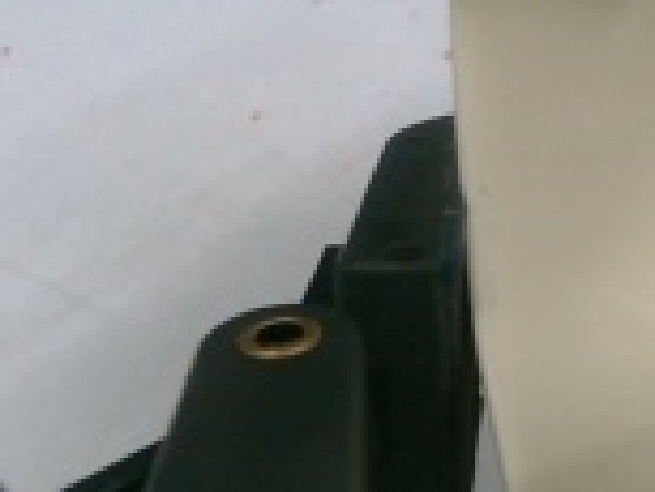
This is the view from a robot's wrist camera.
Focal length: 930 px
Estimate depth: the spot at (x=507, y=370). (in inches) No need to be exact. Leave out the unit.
3
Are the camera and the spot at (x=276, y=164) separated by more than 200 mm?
yes
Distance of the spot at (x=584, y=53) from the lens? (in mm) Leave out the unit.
92
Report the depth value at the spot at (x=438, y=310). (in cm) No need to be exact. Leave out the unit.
8
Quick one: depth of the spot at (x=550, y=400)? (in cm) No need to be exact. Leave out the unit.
8
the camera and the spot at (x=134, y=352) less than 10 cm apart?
no
